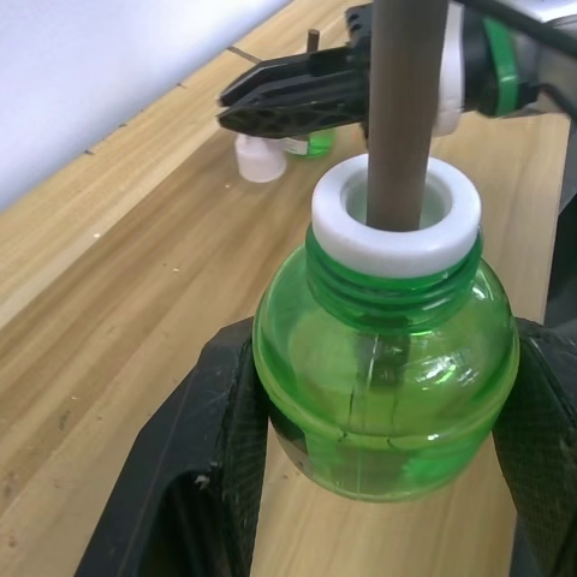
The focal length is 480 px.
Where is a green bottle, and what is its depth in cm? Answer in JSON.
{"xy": [387, 351], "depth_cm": 6.6}
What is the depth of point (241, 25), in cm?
41.7
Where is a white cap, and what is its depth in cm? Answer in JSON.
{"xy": [261, 161], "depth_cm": 27.9}
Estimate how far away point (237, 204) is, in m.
0.269
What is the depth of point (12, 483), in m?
0.167
